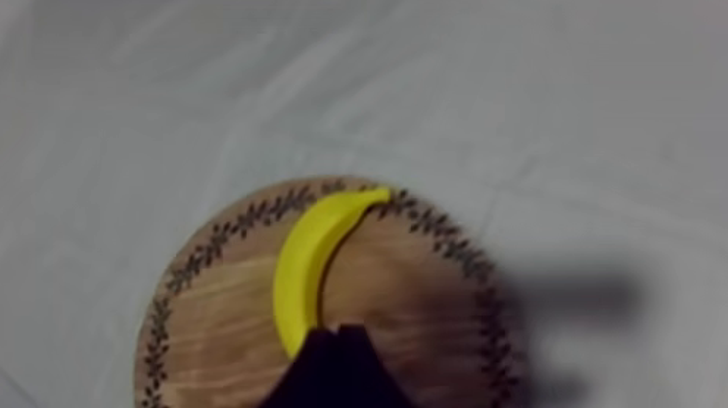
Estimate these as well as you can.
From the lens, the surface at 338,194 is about 41.7 centimeters away.
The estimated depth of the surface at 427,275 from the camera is 39.8 centimeters.
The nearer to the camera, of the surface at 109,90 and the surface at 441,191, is the surface at 441,191.
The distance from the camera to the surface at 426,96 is 46.0 centimeters.
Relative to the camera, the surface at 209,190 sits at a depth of 48.7 centimeters.
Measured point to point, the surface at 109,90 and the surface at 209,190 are 20.7 centimeters apart.
